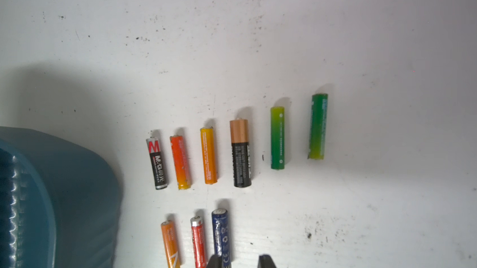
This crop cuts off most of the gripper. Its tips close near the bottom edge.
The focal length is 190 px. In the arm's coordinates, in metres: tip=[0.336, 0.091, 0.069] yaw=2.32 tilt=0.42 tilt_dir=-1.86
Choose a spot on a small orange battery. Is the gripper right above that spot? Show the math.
Small orange battery: pixel (167, 225)
Spot straight below the gripper: (252, 215)
Error right in the image ≈ -0.073 m
Error up in the image ≈ -0.014 m
Image right, in the arm's axes = (cos(yaw), sin(yaw)) = (cos(2.32), sin(2.32)) = (-0.681, 0.732)
Image up, in the arm's axes = (-sin(yaw), cos(yaw)) = (-0.732, -0.681)
Move = error right × image right + error up × image up = -0.073 × (-0.681, 0.732) + (-0.014) × (-0.732, -0.681) = (0.060, -0.044) m
New position = tip + move = (0.336, 0.091) + (0.060, -0.044) = (0.396, 0.047) m
Length of the move = √(0.060² + (-0.044)²) = 0.074 m
Lined up (within 0.02 m)? 0.074 ≥ 0.02, so no
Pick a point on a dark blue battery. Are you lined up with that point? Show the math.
Dark blue battery: pixel (220, 223)
Spot straight below the gripper: (252, 215)
Error right in the image ≈ -0.024 m
Error up in the image ≈ -0.005 m
Image right, in the arm's axes = (cos(yaw), sin(yaw)) = (cos(2.32), sin(2.32)) = (-0.681, 0.732)
Image up, in the arm's axes = (-sin(yaw), cos(yaw)) = (-0.732, -0.681)
Move = error right × image right + error up × image up = -0.024 × (-0.681, 0.732) + (-0.005) × (-0.732, -0.681) = (0.020, -0.014) m
New position = tip + move = (0.336, 0.091) + (0.020, -0.014) = (0.356, 0.077) m
Length of the move = √(0.020² + (-0.014)²) = 0.024 m
Lined up (within 0.02 m)? 0.024 ≥ 0.02, so no
